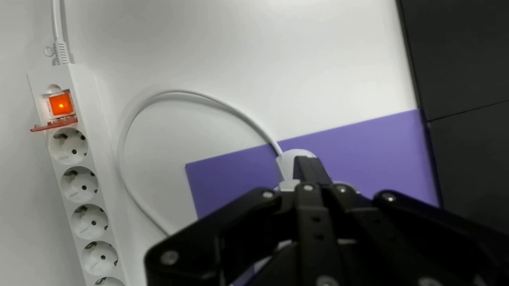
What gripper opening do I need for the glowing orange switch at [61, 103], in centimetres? Somewhere near 2.3 centimetres.
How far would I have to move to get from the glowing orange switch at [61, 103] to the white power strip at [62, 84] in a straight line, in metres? Roughly 0.021 metres.
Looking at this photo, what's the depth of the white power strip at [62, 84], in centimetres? Depth: 30.4 centimetres.
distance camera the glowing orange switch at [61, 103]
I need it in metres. It's roughly 0.309 metres from the lens.
